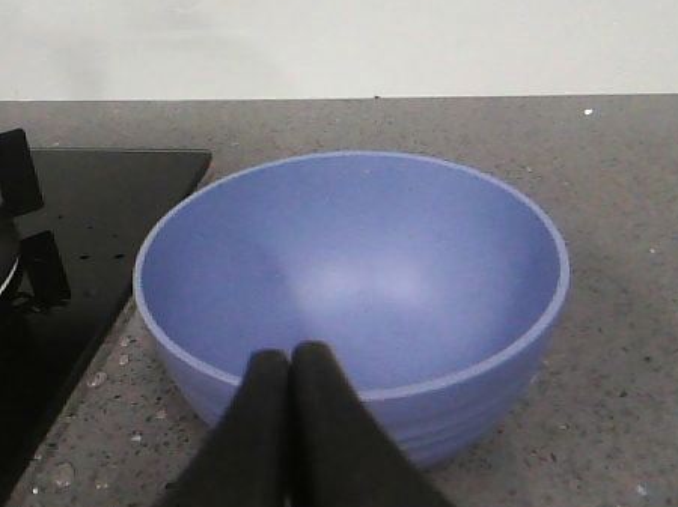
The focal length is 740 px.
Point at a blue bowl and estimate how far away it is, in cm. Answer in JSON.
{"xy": [413, 262], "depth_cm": 32.0}
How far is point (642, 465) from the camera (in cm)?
25.6
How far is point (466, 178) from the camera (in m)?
0.297
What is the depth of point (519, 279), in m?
0.268
